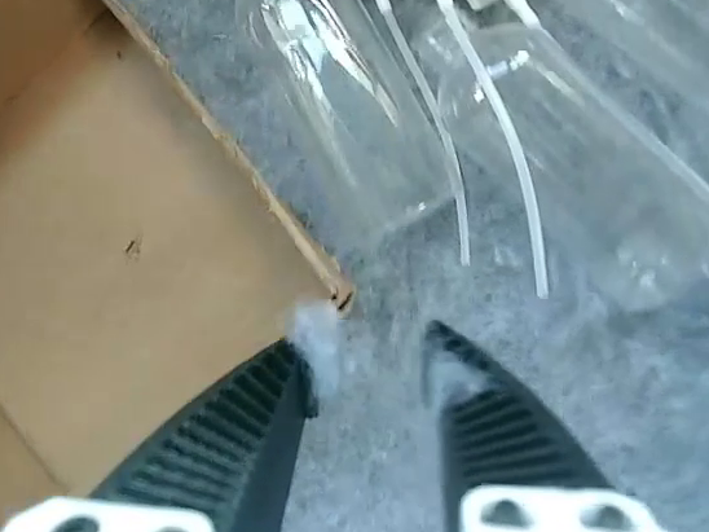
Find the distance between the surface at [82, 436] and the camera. 23.4 centimetres
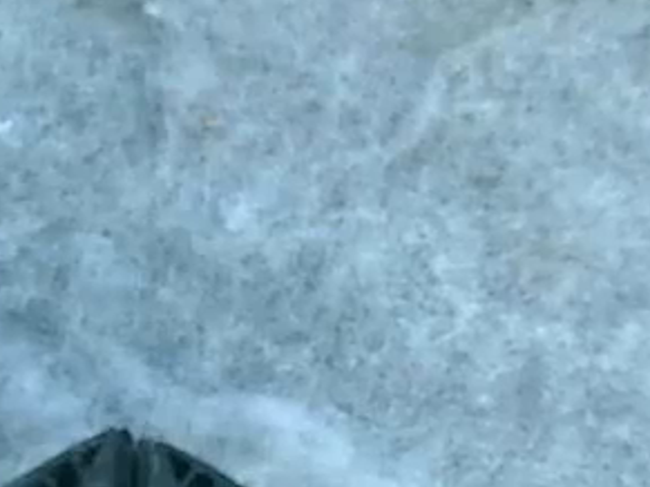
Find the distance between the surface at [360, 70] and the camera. 14.3 centimetres
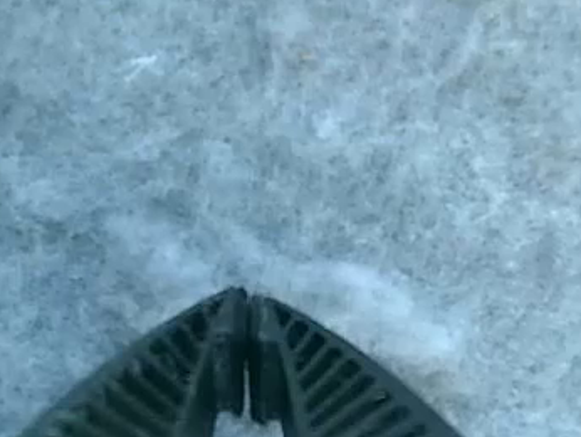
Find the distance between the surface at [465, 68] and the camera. 13.7 centimetres
